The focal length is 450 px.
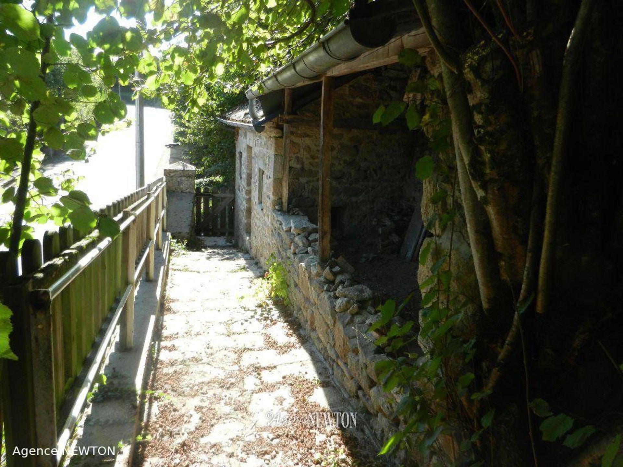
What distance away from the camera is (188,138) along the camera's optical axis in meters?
14.3

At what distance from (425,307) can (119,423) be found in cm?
186

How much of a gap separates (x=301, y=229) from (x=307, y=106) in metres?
1.86

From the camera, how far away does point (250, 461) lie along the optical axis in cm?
285

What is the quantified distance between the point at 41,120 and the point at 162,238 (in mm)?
6972

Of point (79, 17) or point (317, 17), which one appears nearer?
point (79, 17)

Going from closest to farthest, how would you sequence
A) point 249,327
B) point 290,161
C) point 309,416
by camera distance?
1. point 309,416
2. point 249,327
3. point 290,161

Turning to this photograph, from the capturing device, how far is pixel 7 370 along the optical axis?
1.57 m

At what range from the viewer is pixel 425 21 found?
5.58 ft

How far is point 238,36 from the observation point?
109 inches

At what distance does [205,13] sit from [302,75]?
1.38 meters

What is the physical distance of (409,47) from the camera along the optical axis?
2.48 metres

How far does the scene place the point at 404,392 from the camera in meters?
2.52

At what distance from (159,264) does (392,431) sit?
4379 mm

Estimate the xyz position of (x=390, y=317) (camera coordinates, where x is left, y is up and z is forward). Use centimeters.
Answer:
(-33, -35, 188)

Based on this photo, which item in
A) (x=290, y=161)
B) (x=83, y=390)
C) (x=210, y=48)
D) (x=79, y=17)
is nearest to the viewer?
(x=79, y=17)

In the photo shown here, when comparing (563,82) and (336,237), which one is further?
(336,237)

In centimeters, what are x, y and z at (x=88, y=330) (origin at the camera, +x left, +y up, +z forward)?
(115, -50, 233)

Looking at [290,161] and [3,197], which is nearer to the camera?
[3,197]

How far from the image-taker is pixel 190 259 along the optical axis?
9.09 meters

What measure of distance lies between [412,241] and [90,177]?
12793 millimetres

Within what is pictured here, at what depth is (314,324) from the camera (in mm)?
4590

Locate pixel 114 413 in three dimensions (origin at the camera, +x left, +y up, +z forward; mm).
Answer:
(1170, -1068, 2676)
